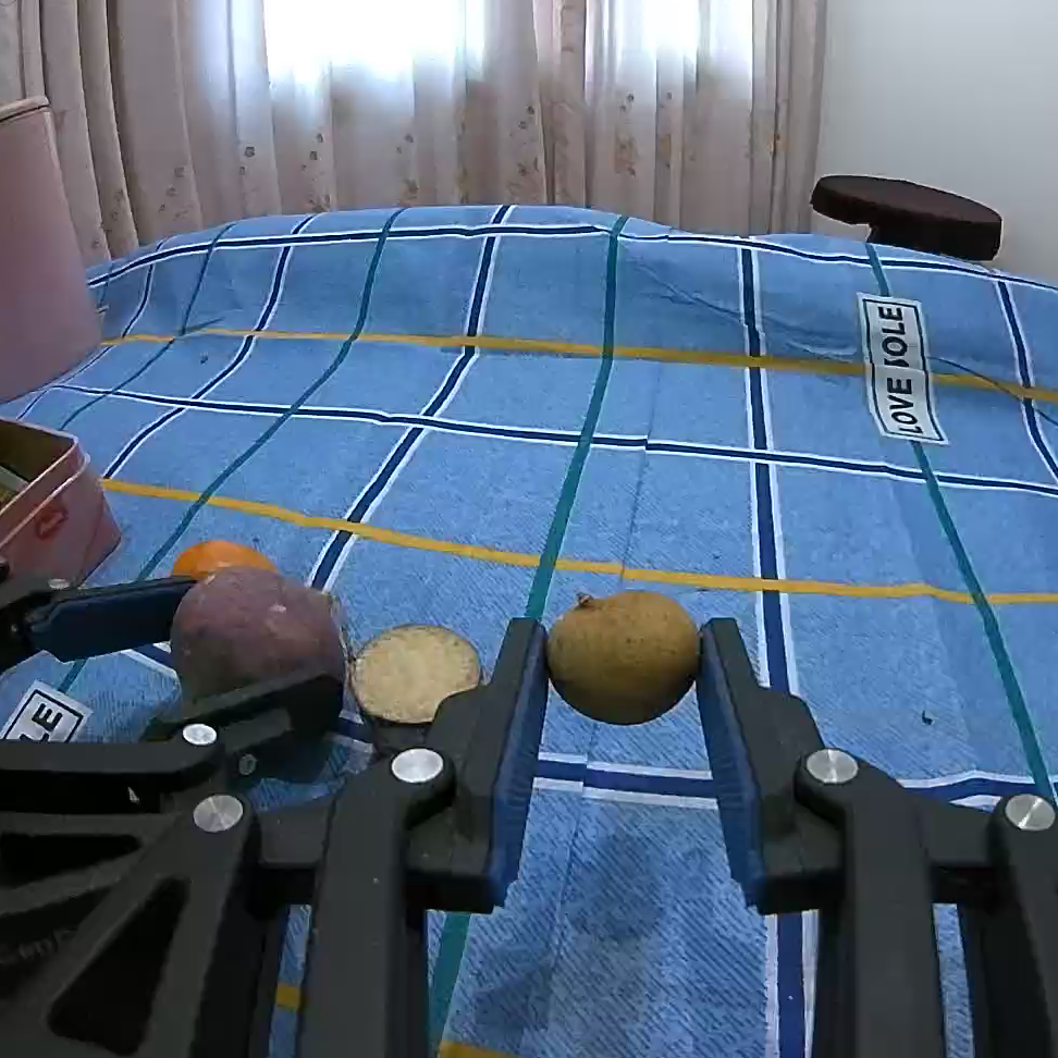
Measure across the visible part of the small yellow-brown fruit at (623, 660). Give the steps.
Physical size ≈ 2.4 cm
Opposite edges: (623, 591), (623, 724)
Apparent size = 724 − 591 = 133 px
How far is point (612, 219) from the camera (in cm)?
38.9
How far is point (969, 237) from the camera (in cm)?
165.3
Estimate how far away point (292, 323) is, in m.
0.386
